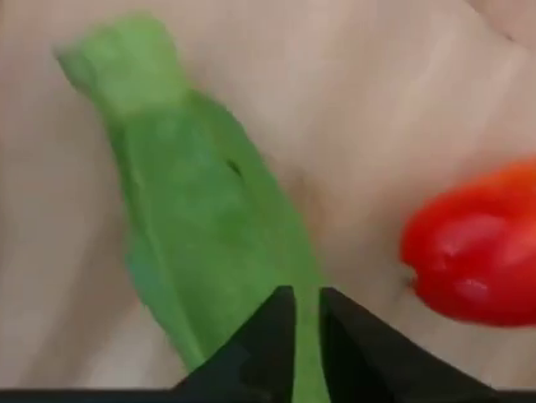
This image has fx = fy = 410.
Camera-to-point at (x=535, y=235) range (millimetres)?
Answer: Roughly 142 mm
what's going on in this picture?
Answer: dark gripper fingers are over a long green object that looks like a vegetable or leaf, with a shiny red tomato-like item to the right on a pale beige surface.
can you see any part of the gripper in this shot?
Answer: yes, at the bottom
How big a vertical shift, in the end effector's frame, aims the gripper at the point at (x=535, y=235) (millimetres)?
Answer: Up: 6 mm
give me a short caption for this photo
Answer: a long green item and a shiny red one on a pale surface, seen from a gripper camera.
